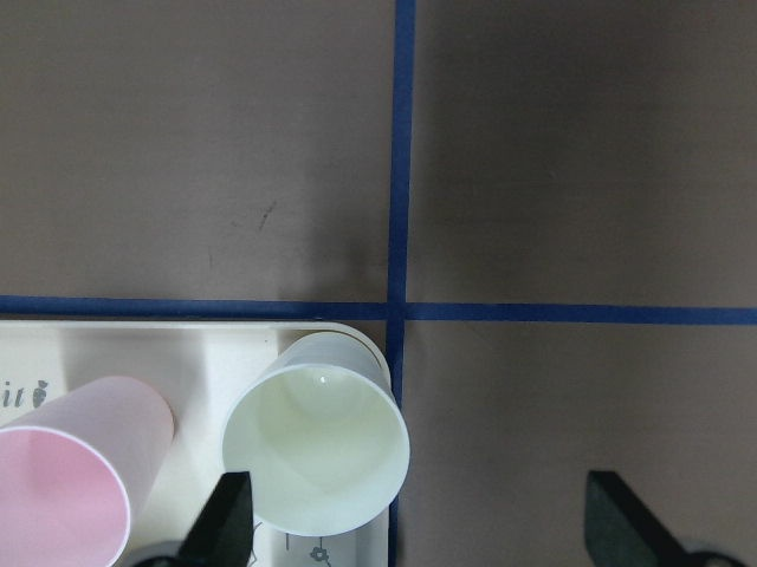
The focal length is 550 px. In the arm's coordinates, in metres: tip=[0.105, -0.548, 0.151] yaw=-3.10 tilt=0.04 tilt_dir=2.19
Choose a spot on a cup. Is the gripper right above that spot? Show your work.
Cup: at (316, 431)
Going straight down, the gripper lands at: (400, 352)
Error right in the image ≈ -0.047 m
Error up in the image ≈ -0.043 m
Image right, in the arm's axes = (cos(yaw), sin(yaw)) = (cos(-3.10), sin(-3.10)) = (-0.999, -0.042)
Image up, in the arm's axes = (-sin(yaw), cos(yaw)) = (0.042, -0.999)
Move = error right · image right + error up · image up = -0.047 · (-0.999, -0.042) + (-0.043) · (0.042, -0.999) = (0.045, 0.045) m
Target = tip + move = (0.105, -0.548) + (0.045, 0.045) = (0.150, -0.503) m
Length of the move = √(0.045² + 0.045²) = 0.064 m
Lined up (within 0.02 m)? 0.064 ≥ 0.02, so no
